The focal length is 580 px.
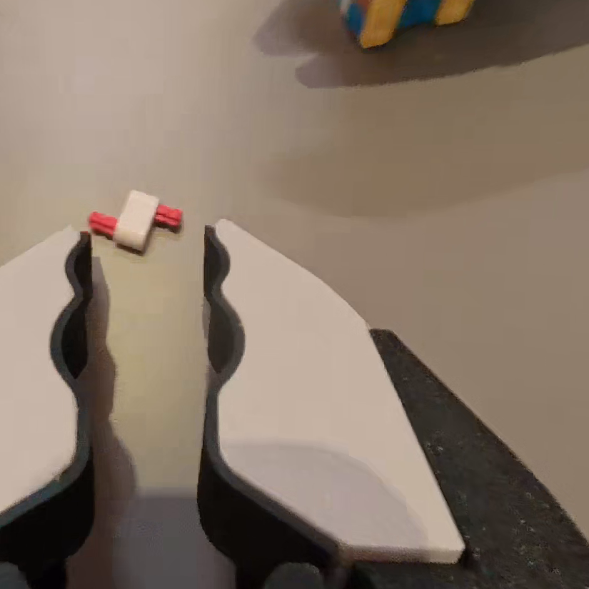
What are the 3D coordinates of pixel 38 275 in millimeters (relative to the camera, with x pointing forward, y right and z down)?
(98, -48, -3)

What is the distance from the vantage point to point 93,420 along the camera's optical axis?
5.49 inches

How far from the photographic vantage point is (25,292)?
0.094 meters

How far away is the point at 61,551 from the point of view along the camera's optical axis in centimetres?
7.1

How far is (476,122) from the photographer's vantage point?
7.30 inches

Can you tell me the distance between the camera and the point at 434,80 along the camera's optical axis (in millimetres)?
185

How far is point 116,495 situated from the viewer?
137 millimetres

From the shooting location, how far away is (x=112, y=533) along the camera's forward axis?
0.135 m

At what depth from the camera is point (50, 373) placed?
0.079 m

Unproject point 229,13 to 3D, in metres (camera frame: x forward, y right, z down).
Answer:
(0.174, -0.022, -0.086)

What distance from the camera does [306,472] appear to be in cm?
7.4
